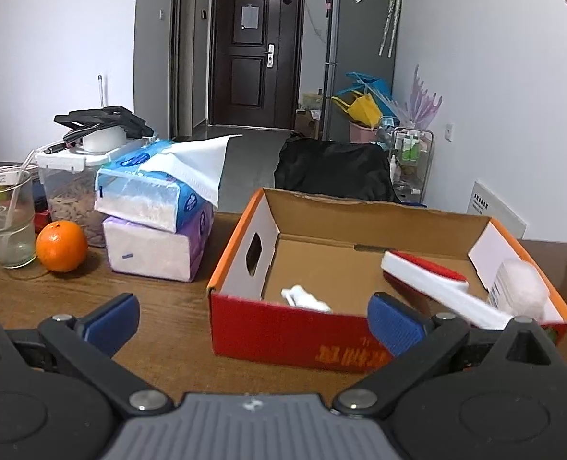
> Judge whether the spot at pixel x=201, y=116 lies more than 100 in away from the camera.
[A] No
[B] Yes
[B] Yes
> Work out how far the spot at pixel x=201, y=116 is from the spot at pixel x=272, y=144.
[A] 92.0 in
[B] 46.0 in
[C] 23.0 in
[B] 46.0 in
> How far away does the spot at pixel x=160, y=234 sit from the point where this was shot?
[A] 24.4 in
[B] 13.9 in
[B] 13.9 in
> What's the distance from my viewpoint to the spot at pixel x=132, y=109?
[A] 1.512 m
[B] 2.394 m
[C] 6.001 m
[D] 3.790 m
[B] 2.394 m
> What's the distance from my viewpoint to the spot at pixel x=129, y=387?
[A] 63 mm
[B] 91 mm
[A] 63 mm
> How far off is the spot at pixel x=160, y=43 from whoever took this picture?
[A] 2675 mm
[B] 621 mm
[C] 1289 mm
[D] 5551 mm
[A] 2675 mm
